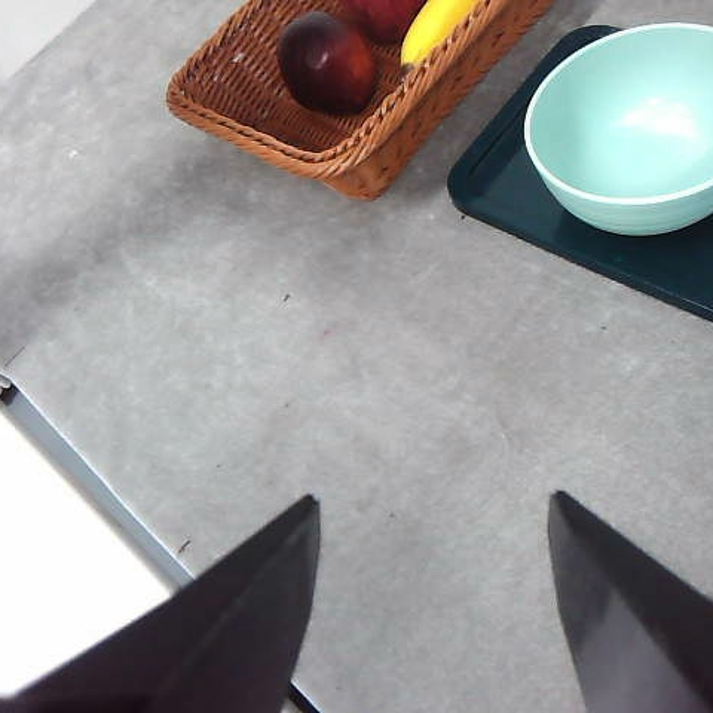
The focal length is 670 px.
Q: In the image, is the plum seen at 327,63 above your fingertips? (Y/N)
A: Y.
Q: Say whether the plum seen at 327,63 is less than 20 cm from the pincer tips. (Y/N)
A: N.
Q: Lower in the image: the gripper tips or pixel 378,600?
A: Pixel 378,600.
